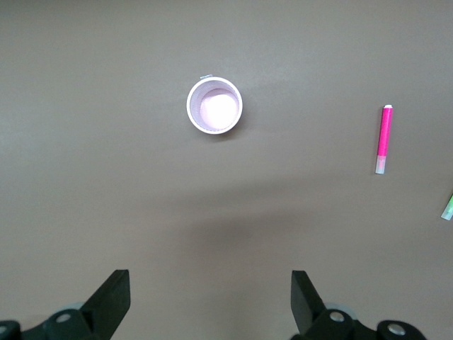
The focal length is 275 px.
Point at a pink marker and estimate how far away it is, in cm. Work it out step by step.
Position in the image: (384, 140)
Opposite edges: (379, 173), (387, 105)
Span in the image = sqrt((387 - 379)^2 + (173 - 105)^2) = 68 px
Physical span ≈ 13.0 cm
Distance = focal length * physical span / span in the image = 275 * 13.0 / 68 = 52.6 cm
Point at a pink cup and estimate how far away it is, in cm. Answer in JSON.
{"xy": [214, 105], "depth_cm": 50.2}
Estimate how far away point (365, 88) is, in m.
0.513
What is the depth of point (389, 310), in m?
0.594
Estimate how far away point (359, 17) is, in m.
0.486
